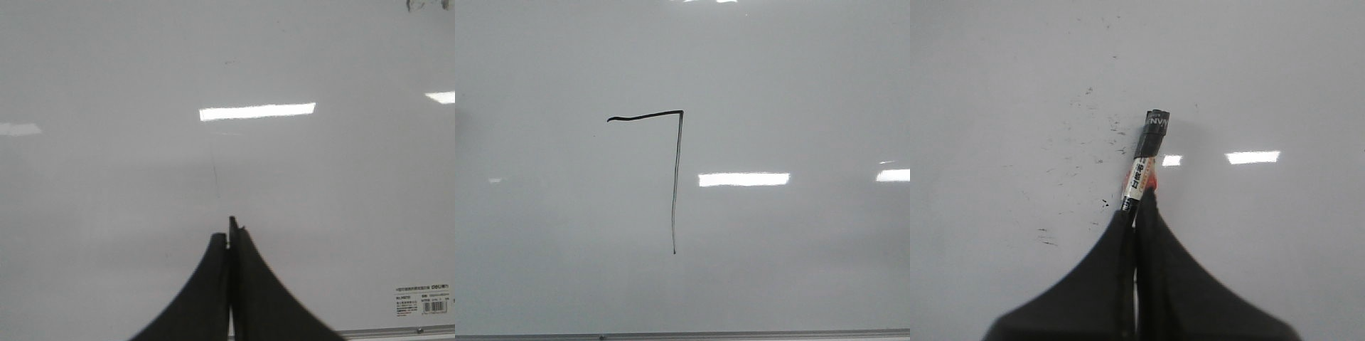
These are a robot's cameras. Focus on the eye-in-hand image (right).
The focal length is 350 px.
Query: Determine whether the whiteboard at column 1280, row 71 is positioned at a distance of less than 0.6 m from the camera.
Result: yes
Query: The point at column 995, row 233 or the point at column 1034, row 304: which one is farther away from the camera?
Result: I think the point at column 995, row 233.
Query: How far does the point at column 1112, row 164 lie from the point of view of this shot?
Result: Its depth is about 0.324 m.
Query: What distance separates the whiteboard at column 1280, row 71 from the point at column 995, row 233?
Result: About 0.304 m, straight-line.
Query: Tell me the distance from the viewpoint to the point at column 1311, row 75.
Result: Somewhere near 0.331 m.
Query: What depth would a depth sensor at the camera report for the point at column 1024, row 167?
Result: About 0.325 m.
